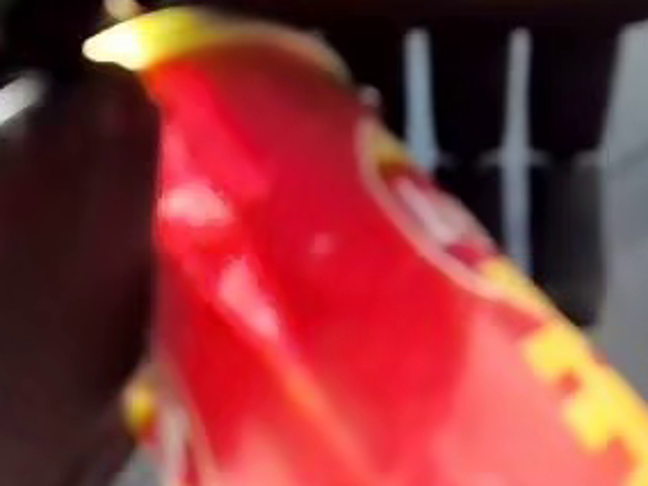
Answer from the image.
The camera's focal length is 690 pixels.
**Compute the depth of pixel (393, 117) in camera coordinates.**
around 13.8 cm

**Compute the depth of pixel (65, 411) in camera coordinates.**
around 8.5 cm

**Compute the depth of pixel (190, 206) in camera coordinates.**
around 9.3 cm

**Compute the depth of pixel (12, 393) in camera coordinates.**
around 7.6 cm

